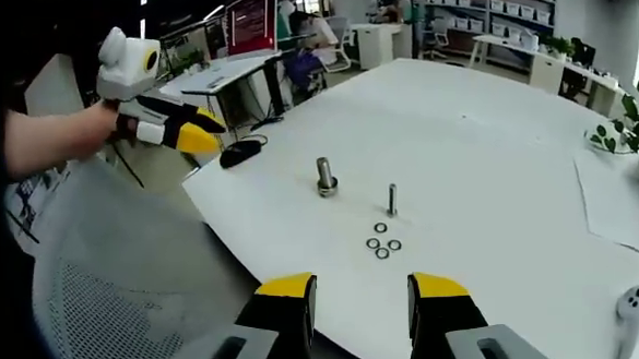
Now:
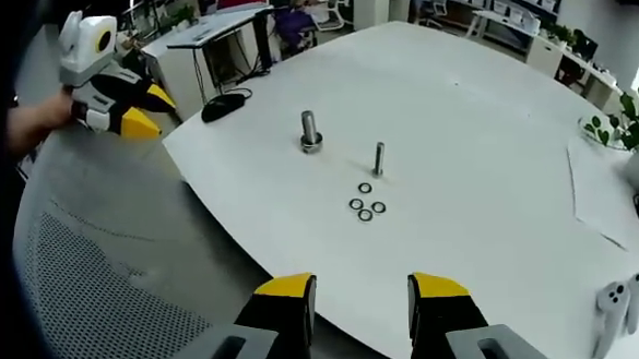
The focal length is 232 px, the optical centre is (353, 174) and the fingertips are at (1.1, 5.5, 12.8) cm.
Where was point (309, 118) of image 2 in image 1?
[325, 164]
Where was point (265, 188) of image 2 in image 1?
[286, 231]
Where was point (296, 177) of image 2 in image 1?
[314, 220]
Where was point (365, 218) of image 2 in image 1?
[382, 256]
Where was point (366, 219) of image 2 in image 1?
[383, 257]
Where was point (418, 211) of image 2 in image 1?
[433, 245]
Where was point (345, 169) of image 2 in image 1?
[361, 211]
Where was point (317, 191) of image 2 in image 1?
[335, 233]
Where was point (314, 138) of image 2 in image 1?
[329, 182]
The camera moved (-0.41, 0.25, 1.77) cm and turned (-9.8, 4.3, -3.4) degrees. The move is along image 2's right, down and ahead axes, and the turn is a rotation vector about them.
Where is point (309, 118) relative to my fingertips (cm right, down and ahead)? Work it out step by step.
Same point in image 1: (325, 164)
Lens distortion: small
Corrected for the turn = (325, 164) rotated by (9.8, -4.3, 3.4) degrees = (308, 121)
Parallax in y = 121 - 118 = 3 px, too small to triangulate
Depth by eye: about 32.1 cm
Right of the camera: about -6.2 cm
Down from the camera: about -8.1 cm
Offset = (right, down, depth) - fingertips = (-6.2, -8.1, 32.1) - (1.1, 5.5, 12.8) = (-7.3, -13.6, 19.3) cm
Would the fingertips close on that exact spot? no
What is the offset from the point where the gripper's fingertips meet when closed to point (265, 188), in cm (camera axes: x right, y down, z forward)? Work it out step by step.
Same point in image 1: (286, 231)
Lens distortion: small
Corrected for the turn = (286, 231) rotated by (9.8, -4.3, 3.4) degrees = (267, 187)
Parallax in x = 267 - 265 = 2 px, too small to triangulate
Depth by eye: about 31.8 cm
Right of the camera: about -12.6 cm
Down from the camera: about 1.9 cm
Offset = (right, down, depth) - fingertips = (-12.6, 1.9, 31.8) - (1.1, 5.5, 12.8) = (-13.7, -3.6, 19.0) cm
Would the fingertips close on that exact spot? no
